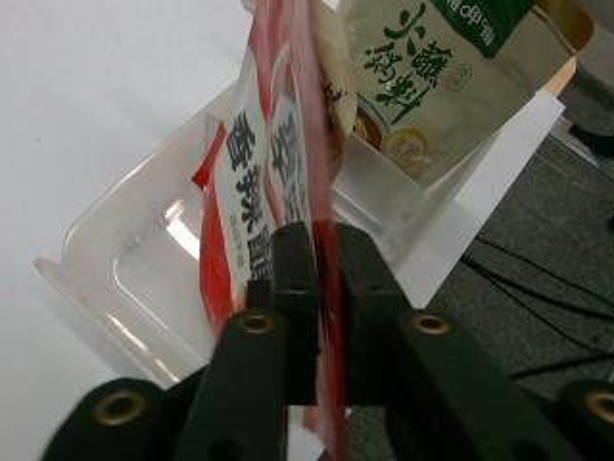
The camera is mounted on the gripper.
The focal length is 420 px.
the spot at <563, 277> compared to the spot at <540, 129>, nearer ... spot at <540, 129>
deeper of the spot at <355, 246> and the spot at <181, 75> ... spot at <181, 75>
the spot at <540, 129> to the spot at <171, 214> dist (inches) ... 12.1
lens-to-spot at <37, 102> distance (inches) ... 11.4
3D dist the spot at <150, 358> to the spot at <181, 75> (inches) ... 8.3
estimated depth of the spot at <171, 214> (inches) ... 11.0
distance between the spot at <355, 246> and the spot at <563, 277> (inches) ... 45.4
